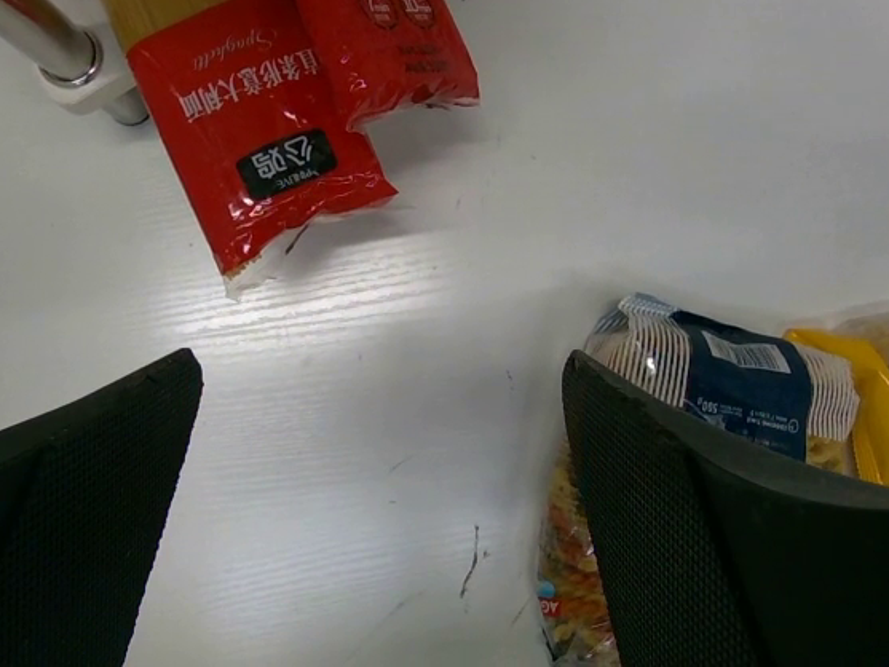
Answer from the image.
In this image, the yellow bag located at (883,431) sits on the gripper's right.
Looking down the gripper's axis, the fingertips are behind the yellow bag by 7 cm.
